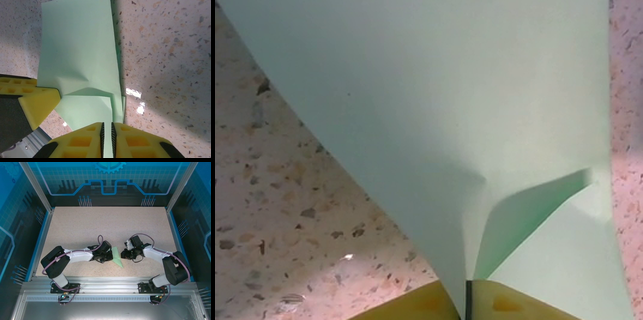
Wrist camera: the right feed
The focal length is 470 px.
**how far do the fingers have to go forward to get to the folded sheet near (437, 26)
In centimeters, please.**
The folded sheet near (437, 26) is 3.7 cm ahead.

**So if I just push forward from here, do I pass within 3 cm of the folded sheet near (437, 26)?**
no

